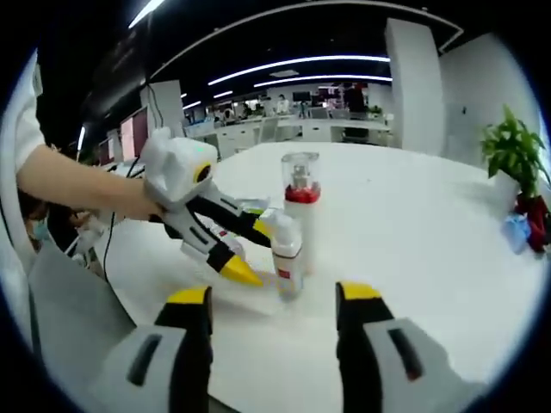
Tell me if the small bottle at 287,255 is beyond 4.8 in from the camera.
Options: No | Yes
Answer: Yes
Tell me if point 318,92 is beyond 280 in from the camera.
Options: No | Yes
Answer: No
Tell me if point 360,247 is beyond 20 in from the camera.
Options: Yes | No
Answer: No
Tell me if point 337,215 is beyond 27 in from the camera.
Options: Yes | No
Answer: No
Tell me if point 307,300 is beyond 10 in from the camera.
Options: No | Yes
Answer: No
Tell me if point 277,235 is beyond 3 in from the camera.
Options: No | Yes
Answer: Yes
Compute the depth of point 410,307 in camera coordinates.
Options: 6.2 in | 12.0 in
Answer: 6.2 in
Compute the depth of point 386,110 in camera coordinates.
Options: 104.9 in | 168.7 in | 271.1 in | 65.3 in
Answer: 168.7 in
